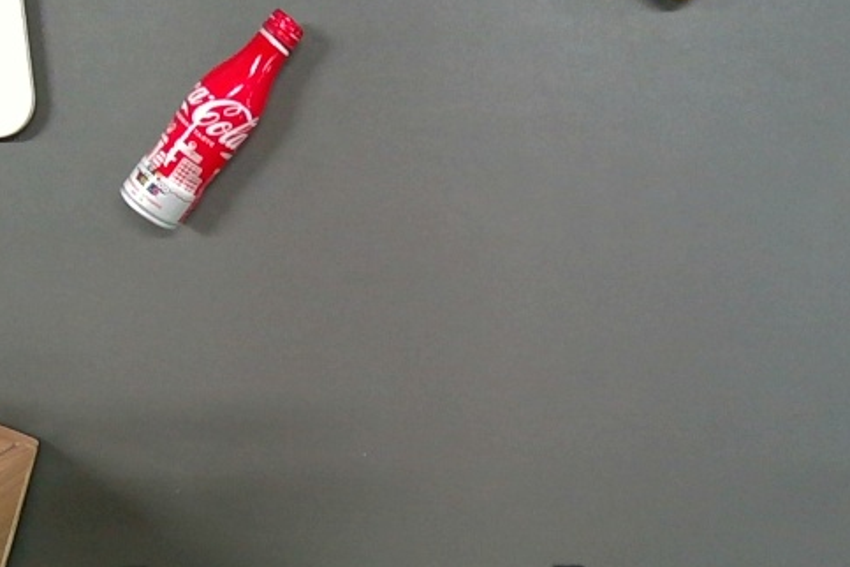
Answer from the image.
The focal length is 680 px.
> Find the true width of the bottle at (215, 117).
Approx. 5.0 centimeters.
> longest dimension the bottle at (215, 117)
Approx. 18.5 centimeters.
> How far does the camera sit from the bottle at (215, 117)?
Approx. 50.0 centimeters.
